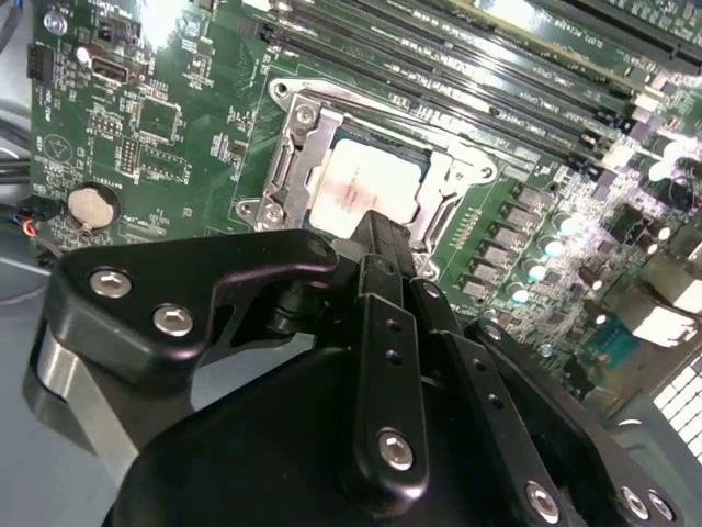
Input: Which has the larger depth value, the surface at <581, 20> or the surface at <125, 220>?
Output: the surface at <125, 220>
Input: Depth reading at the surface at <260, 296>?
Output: 109 mm
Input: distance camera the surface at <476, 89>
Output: 175 mm
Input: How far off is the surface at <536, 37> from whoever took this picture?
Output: 166 mm
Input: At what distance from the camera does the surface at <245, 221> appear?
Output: 207 mm
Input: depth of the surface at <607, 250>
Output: 212 mm
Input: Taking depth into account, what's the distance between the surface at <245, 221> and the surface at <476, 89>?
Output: 117 mm
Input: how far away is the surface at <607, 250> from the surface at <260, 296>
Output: 181 mm
